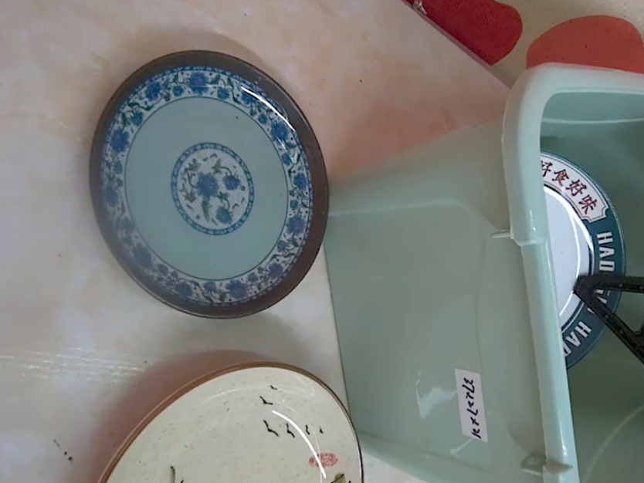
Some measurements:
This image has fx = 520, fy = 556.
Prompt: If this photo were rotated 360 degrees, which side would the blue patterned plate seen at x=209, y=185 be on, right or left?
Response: left

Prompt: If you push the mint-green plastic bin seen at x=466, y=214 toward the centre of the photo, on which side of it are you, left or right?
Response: right

